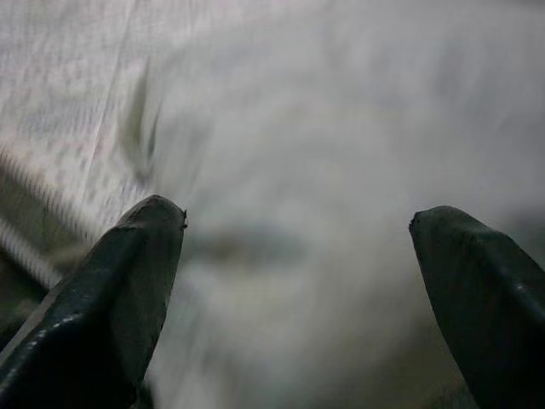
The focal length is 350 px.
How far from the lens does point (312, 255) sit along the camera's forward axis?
130 millimetres

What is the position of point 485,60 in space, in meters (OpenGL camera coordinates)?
(0.129, 0.085, -0.210)

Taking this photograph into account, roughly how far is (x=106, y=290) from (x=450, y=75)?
20.7 cm

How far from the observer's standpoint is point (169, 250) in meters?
0.089

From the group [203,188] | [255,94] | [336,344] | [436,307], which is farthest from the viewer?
[255,94]

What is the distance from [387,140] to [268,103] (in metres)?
0.065

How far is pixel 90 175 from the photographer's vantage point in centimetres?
33.5

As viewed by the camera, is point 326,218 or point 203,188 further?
point 203,188

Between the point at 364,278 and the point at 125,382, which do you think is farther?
the point at 364,278

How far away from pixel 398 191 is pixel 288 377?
3.19 inches

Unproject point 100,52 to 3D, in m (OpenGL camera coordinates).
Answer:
(-0.246, 0.213, -0.494)

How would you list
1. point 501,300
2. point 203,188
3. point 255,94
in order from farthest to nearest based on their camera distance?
point 255,94 > point 203,188 > point 501,300

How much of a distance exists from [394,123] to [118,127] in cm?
32.2

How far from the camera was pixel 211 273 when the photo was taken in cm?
15.3

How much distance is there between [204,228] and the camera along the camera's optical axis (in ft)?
0.517

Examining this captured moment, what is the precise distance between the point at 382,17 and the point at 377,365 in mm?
226

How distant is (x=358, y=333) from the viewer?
116mm

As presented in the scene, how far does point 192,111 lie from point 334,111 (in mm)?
89

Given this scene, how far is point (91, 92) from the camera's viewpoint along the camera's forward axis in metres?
0.426

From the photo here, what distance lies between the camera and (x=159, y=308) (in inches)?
3.27

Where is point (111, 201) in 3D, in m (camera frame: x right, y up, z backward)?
(-0.148, 0.000, -0.318)

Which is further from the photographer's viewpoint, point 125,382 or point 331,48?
point 331,48

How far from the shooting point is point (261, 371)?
12.5 centimetres
